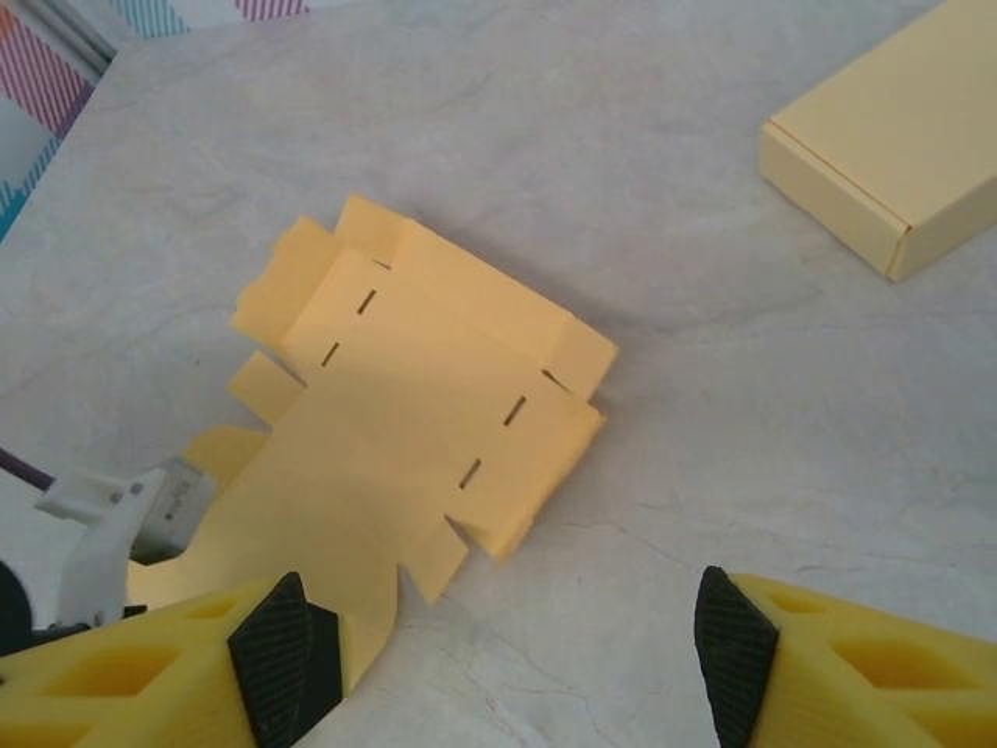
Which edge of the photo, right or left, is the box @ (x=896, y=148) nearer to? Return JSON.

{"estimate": "right"}

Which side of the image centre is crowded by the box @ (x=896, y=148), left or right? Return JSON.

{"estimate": "right"}

